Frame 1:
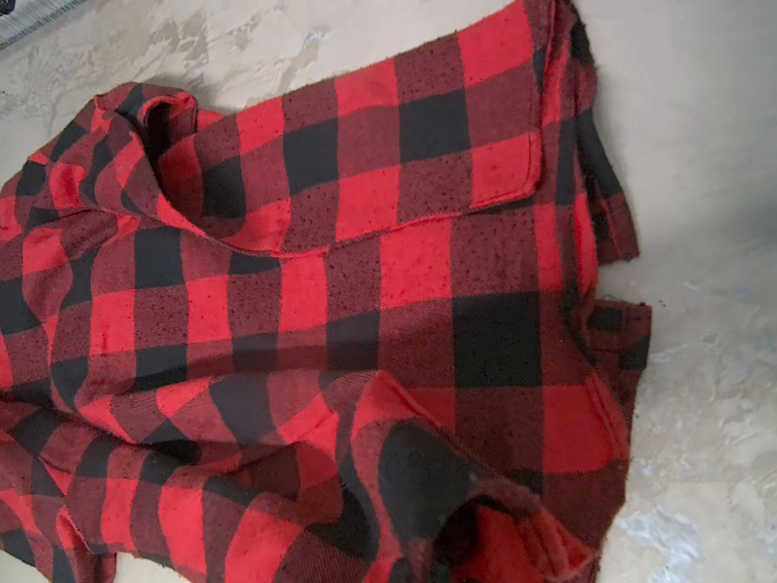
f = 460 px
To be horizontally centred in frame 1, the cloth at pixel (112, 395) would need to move right.
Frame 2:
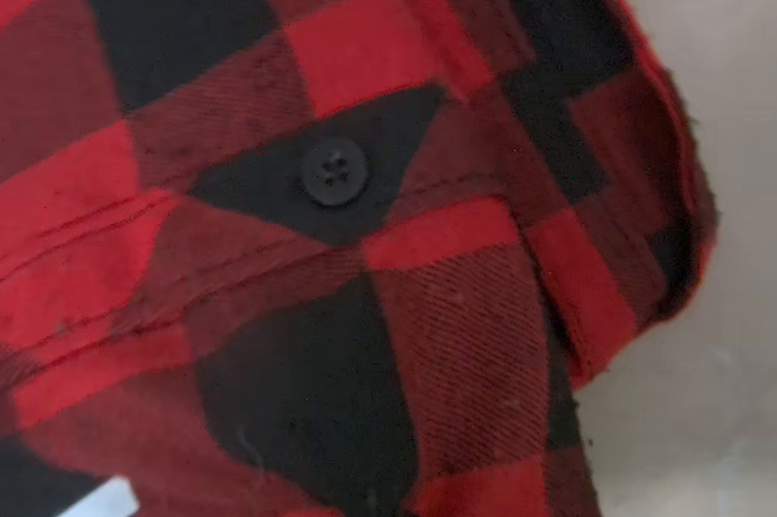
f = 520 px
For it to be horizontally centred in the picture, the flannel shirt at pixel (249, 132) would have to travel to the right.
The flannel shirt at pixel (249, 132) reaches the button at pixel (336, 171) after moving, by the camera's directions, 0.020 m to the right, 0.009 m down and 0.008 m back.
